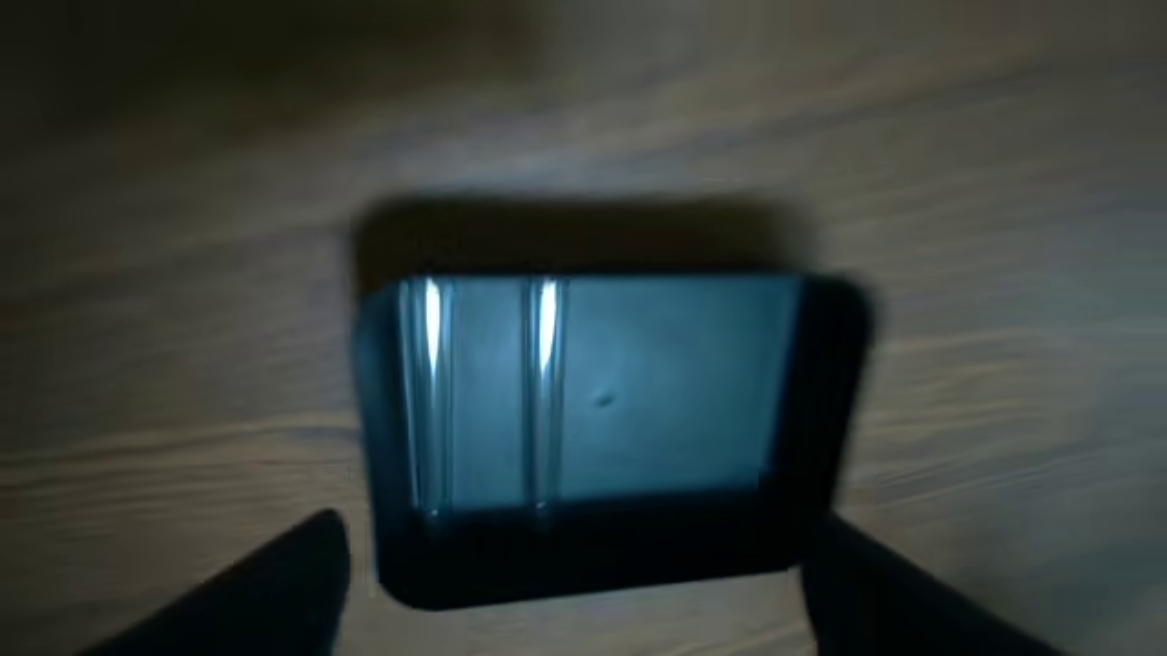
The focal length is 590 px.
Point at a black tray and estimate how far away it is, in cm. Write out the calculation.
Pixel: (606, 412)
Edge pixels: (611, 276), (613, 588)
Span in the image = √((613 − 611)² + (588 − 276)²) = 312 px
True span ≈ 12.7 cm
Depth = focal length × true span / span in the image = 590 × 12.7 / 312 = 24.0 cm
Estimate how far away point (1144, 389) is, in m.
0.32
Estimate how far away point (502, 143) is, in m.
0.21
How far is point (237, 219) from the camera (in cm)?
20.5
